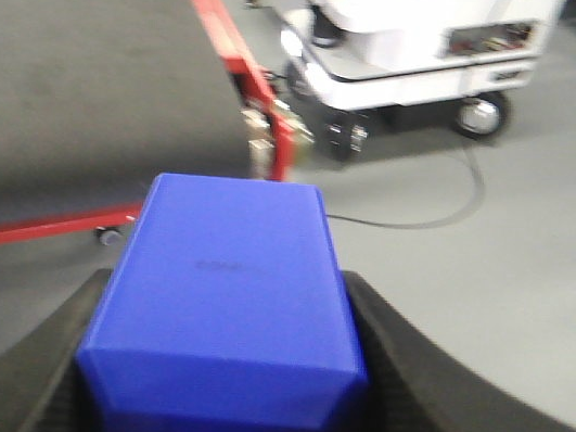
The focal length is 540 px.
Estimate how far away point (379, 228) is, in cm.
158.1
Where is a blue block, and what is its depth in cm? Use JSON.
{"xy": [220, 345], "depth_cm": 8.3}
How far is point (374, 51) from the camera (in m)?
1.63
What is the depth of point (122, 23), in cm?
74.5
